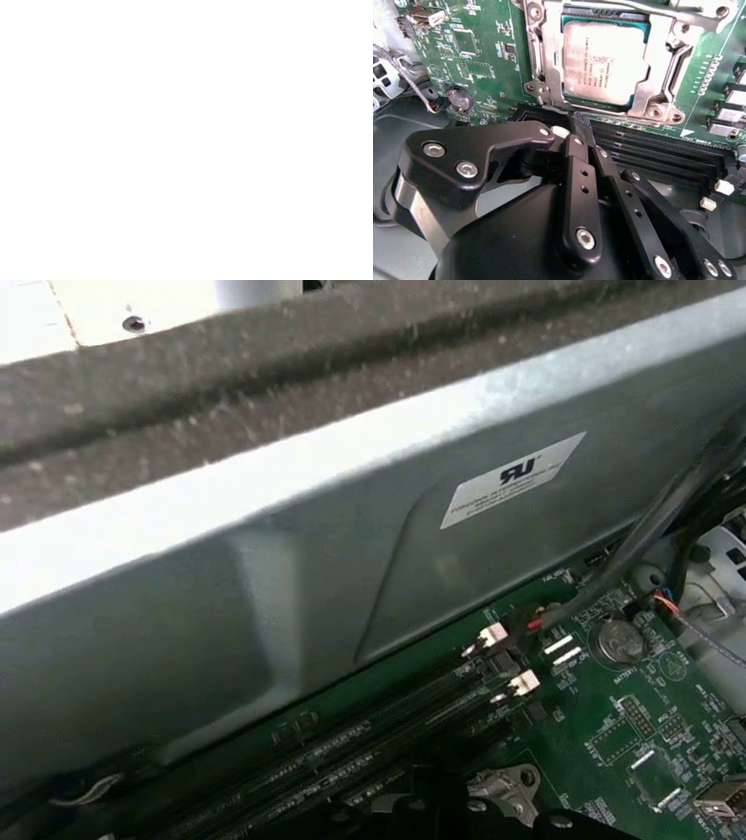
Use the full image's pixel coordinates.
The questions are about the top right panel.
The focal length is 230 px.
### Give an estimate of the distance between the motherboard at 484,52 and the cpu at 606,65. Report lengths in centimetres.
It comes to 8 centimetres.

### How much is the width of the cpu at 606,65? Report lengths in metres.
Probably around 0.04 metres.

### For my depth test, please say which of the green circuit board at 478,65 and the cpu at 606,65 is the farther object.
The green circuit board, by depth.

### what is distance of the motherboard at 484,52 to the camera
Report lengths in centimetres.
About 15 centimetres from the camera.

